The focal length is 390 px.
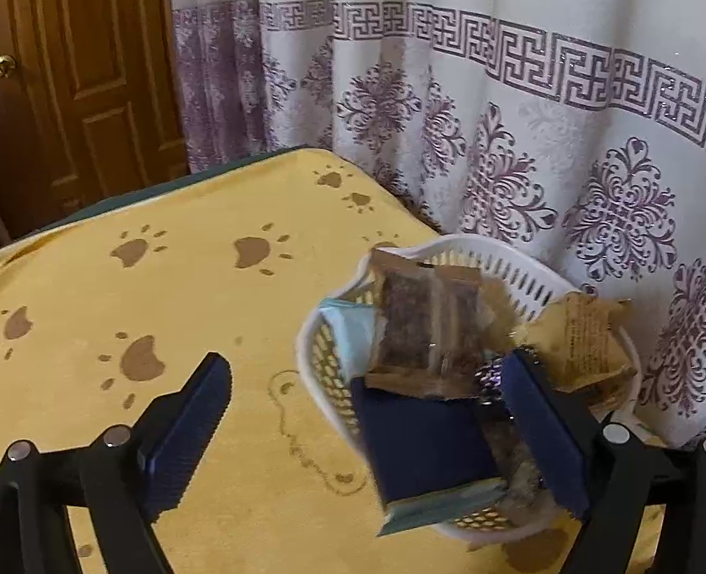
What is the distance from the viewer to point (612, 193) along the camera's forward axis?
280 millimetres

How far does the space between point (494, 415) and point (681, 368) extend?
159 mm

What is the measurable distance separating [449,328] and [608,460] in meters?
0.12

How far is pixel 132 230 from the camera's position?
0.37 m

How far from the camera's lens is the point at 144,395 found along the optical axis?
24.3cm

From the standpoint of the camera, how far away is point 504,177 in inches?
11.40

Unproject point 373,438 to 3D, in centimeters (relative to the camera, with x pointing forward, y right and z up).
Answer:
(14.5, 0.8, -6.0)

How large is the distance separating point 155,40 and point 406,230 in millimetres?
1100

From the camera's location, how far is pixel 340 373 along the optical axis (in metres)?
0.20

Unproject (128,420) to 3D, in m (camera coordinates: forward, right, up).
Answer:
(0.227, -0.157, -0.097)

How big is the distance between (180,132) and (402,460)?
4.288ft

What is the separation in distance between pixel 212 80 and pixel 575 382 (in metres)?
0.92

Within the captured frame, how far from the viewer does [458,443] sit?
0.15 metres

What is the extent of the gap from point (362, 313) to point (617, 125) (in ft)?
0.84

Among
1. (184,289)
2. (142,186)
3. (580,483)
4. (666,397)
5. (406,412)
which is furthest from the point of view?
(142,186)

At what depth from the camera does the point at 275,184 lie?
43.6 centimetres

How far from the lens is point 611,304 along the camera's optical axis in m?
0.19

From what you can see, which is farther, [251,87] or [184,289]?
[251,87]

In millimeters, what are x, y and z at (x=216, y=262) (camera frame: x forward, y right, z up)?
(343, -127, 21)

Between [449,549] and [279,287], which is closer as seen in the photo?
[449,549]

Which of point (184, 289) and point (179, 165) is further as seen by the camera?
point (179, 165)

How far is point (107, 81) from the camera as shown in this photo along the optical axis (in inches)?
35.53

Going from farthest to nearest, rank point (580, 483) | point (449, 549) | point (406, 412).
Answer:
point (449, 549), point (406, 412), point (580, 483)
